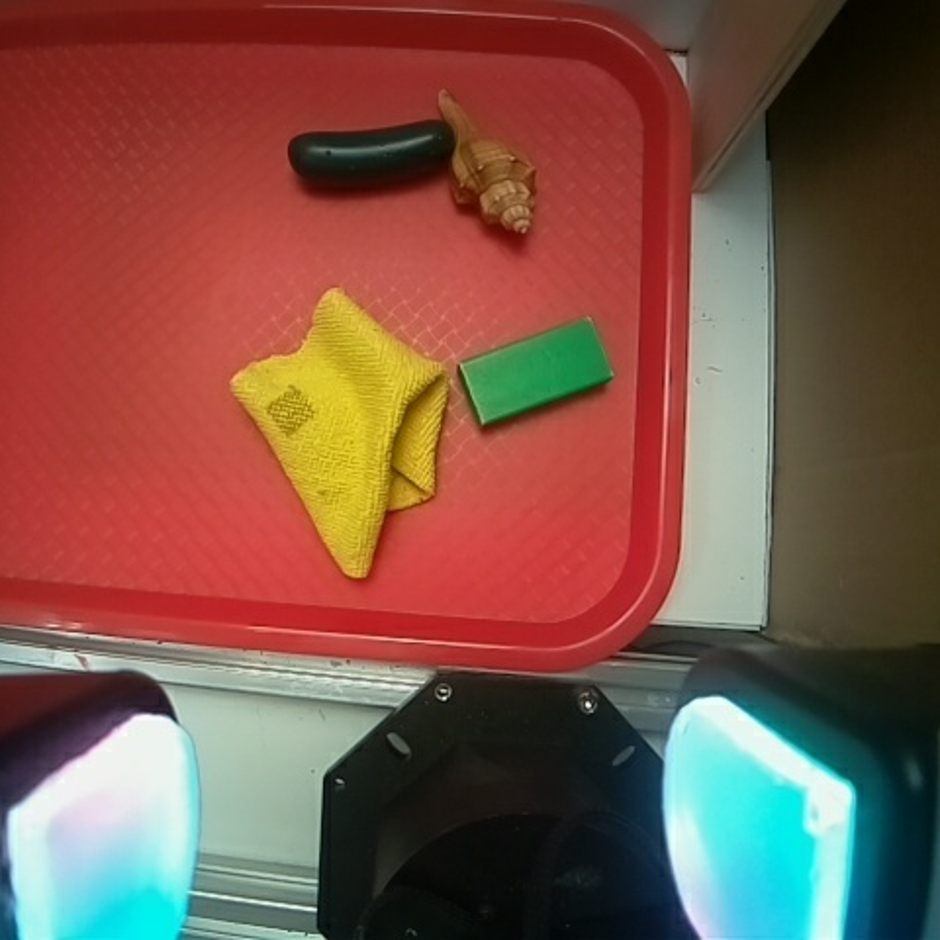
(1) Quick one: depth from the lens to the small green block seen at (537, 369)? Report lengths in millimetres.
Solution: 281
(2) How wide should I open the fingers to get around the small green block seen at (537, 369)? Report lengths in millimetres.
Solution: 30
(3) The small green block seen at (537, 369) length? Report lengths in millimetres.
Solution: 64
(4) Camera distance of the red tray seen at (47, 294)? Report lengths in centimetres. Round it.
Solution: 30
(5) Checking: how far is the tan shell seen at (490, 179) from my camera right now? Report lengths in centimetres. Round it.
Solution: 28
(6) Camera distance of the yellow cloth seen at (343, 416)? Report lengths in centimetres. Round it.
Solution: 27
